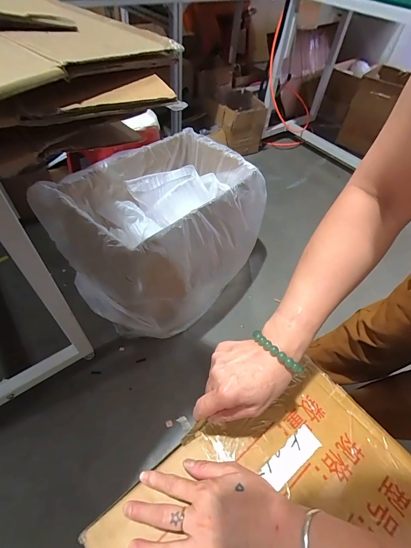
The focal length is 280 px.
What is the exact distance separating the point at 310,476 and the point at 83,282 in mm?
864

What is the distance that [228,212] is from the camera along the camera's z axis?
0.86 metres

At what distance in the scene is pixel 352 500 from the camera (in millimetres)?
316

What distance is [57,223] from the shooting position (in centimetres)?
82.3

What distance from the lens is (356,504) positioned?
31.4 cm

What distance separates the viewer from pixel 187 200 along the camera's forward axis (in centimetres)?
98.1

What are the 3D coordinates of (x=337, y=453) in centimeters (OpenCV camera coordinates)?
(16.1, 22.0, 34.4)

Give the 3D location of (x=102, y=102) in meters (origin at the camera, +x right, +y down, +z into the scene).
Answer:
(-0.096, -0.159, 0.261)

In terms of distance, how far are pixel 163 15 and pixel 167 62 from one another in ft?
3.40

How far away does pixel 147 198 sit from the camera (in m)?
0.99

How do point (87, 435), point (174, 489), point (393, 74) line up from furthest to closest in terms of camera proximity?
point (393, 74) → point (87, 435) → point (174, 489)

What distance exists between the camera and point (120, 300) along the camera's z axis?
837mm

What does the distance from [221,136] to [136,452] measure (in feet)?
5.23

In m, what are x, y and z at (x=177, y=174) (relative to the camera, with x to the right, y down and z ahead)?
(-0.105, -0.373, 1.053)

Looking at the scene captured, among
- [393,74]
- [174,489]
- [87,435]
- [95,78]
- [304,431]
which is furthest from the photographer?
[393,74]

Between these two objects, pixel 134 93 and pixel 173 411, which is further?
pixel 173 411

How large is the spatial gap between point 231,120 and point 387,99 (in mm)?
1052

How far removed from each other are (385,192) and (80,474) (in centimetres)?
92.4

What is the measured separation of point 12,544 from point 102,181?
0.93m

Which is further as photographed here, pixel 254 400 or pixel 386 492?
pixel 386 492

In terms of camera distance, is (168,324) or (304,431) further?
(168,324)

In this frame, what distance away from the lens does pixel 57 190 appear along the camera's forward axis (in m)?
0.76

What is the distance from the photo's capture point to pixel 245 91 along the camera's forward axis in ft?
6.10
